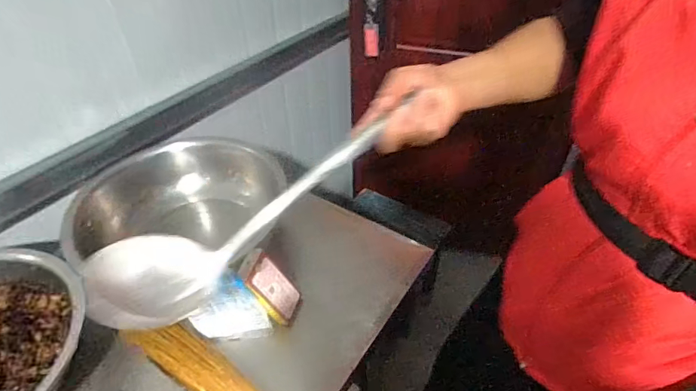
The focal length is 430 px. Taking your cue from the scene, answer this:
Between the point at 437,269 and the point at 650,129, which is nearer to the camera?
the point at 650,129

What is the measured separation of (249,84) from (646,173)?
0.947 metres

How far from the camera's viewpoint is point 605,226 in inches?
16.09

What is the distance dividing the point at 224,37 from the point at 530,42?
71.1 centimetres

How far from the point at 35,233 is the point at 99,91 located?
0.279 m

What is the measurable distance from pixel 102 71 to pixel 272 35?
1.409ft

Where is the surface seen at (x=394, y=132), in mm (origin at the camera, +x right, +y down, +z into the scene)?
(53, -69, 475)

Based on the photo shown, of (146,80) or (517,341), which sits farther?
(146,80)

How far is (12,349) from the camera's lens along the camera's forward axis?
0.619m

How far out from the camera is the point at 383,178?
1.436 m

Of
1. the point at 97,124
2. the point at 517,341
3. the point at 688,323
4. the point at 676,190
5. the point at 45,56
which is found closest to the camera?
the point at 676,190

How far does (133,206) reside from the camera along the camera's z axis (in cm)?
82.7

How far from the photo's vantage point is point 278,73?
118.5 cm

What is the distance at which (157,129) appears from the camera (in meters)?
0.921

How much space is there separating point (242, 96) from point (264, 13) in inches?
8.13

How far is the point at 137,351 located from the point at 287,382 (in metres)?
0.237

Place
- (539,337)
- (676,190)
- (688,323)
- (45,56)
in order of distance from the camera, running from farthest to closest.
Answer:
(45,56) > (539,337) > (688,323) > (676,190)

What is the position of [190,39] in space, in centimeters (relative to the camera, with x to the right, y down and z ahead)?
(-32.5, -32.6, 95.1)

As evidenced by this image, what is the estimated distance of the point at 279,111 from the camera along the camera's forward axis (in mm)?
1286

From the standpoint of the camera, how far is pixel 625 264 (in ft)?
1.288

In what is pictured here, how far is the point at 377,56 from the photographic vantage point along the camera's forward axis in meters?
1.258

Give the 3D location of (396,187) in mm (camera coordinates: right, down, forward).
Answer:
(164, -25, 1401)

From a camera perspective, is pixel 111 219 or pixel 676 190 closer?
pixel 676 190
